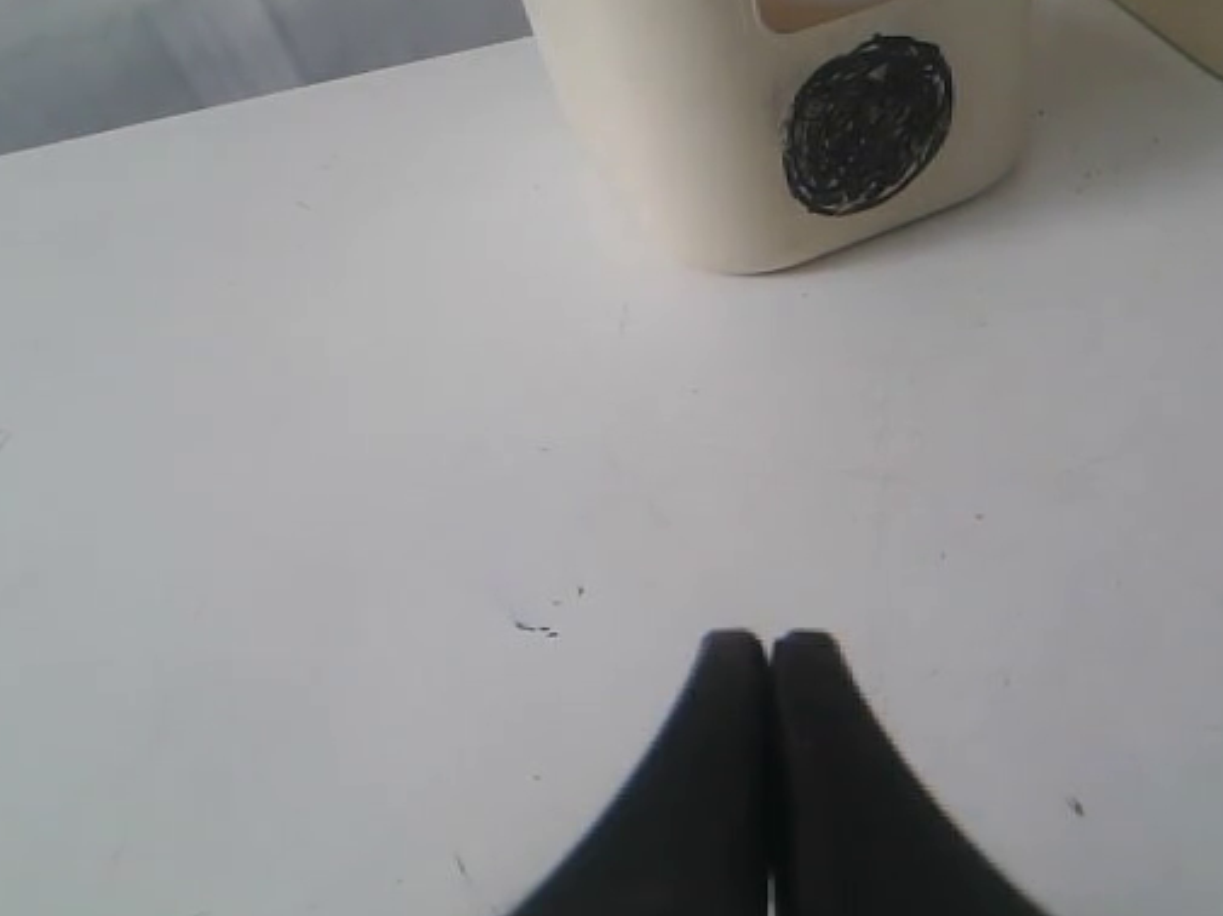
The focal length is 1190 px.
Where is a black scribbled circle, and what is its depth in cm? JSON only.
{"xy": [870, 115], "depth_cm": 42.9}
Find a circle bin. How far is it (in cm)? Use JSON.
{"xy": [781, 112], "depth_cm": 41.4}
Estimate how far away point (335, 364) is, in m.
0.472
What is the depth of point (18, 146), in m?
0.761
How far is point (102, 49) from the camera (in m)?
0.732
